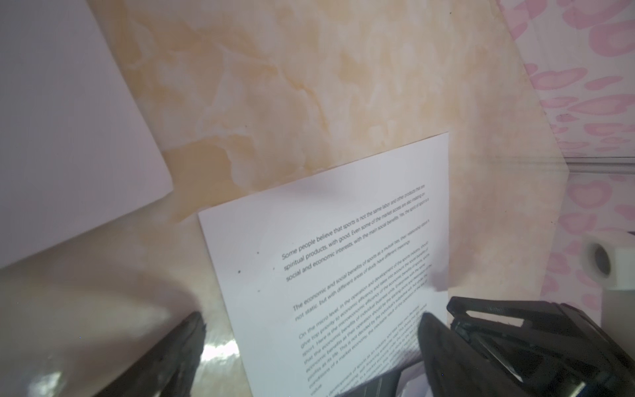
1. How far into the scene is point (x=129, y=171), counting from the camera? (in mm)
Point (x=129, y=171) sits about 77 millimeters away.
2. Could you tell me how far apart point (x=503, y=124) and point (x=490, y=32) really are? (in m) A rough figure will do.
About 0.10 meters, straight-line.
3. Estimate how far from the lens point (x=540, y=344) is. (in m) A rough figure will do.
Somewhere near 0.16 meters.
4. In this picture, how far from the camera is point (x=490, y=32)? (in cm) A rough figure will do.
Approximately 22 centimeters.
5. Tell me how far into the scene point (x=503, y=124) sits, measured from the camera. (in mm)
About 270 millimeters from the camera.
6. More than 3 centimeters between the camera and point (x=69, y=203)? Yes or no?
Yes
